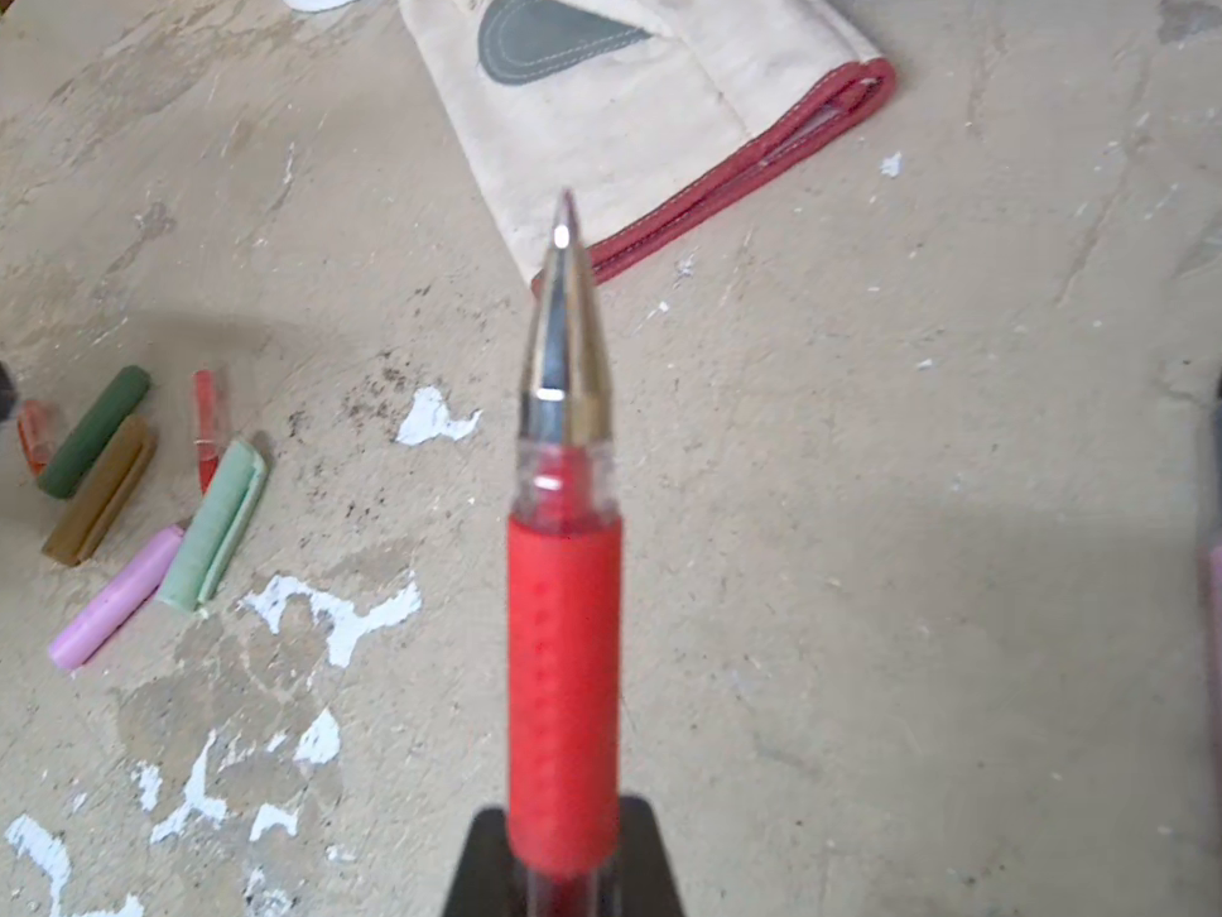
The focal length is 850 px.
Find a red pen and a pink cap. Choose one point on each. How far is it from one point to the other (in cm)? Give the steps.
Red pen: at (562, 519), depth ≈ 7.2 cm
Pink cap: at (75, 646), depth ≈ 29.3 cm
Offset in the image plane ≈ 17.7 cm
Depth offset = 29.3 - 7.2 = 22.1 cm
Total distance = sqrt(offset in the image plane^2 + depth offset^2) = sqrt(17.7^2 + 22.1^2) = 28.3 cm
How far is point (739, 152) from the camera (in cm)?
27.2
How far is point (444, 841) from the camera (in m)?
0.217
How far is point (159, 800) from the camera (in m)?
0.259
